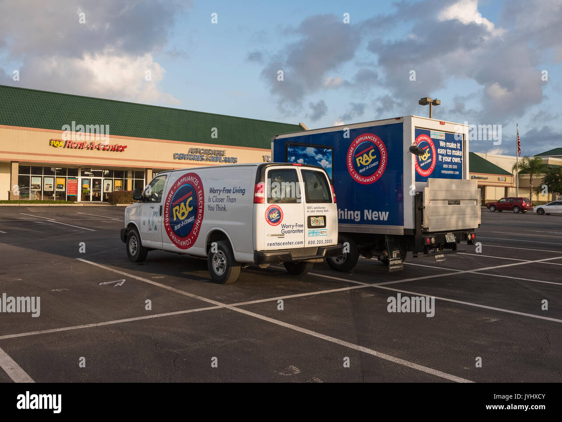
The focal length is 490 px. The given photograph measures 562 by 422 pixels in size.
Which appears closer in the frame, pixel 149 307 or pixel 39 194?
pixel 149 307

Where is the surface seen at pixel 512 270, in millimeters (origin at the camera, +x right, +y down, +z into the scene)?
(5408, 1379, 11406)

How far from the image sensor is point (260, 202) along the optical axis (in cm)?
831

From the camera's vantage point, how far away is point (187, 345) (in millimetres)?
5480

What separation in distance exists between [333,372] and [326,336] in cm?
121

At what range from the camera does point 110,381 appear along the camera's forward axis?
437cm

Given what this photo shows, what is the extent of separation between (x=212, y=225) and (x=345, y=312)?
10.8ft

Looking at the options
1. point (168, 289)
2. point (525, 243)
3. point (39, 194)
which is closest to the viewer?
point (168, 289)

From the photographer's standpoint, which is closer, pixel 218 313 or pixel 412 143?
pixel 218 313

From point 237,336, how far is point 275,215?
3.00 metres

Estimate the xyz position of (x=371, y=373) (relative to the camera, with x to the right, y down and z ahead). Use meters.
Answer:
(0.86, 1.54, 4.65)

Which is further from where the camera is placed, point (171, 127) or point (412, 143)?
point (171, 127)

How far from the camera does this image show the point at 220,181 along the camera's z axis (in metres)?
9.23

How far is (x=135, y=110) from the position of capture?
4587cm

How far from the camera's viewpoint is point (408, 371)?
473 centimetres

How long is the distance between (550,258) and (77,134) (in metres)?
37.6

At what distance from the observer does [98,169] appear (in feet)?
145

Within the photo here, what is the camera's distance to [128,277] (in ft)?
31.9

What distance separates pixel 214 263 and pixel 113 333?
3.42 metres

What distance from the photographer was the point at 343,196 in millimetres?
10828

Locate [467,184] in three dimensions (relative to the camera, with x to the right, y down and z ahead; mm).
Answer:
(4000, -557, 10469)
